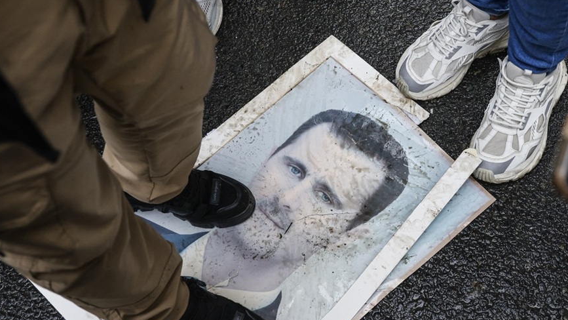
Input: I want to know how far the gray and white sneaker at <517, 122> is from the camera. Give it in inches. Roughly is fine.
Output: Looks like 46 in.
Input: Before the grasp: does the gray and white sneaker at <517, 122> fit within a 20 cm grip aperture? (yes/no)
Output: Yes.
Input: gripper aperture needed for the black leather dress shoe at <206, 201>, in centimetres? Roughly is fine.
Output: Something like 9 cm.
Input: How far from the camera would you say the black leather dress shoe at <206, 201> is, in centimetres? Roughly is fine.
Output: Estimated at 116 cm.
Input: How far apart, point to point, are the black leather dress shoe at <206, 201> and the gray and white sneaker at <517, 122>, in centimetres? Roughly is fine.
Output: Just about 52 cm.
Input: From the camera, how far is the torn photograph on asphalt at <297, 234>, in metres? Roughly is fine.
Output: The torn photograph on asphalt at <297, 234> sits about 1.20 m away.
